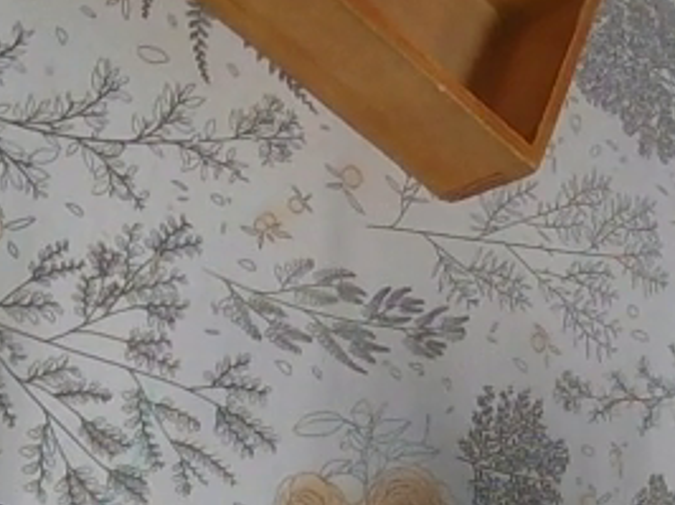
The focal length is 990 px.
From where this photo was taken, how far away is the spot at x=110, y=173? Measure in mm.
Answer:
315 mm
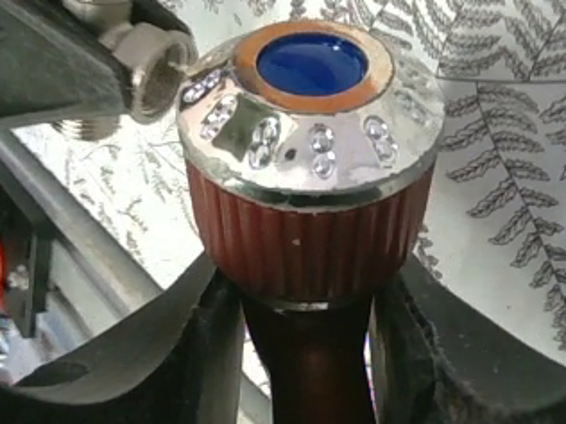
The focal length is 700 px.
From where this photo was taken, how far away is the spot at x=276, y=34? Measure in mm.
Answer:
100 mm
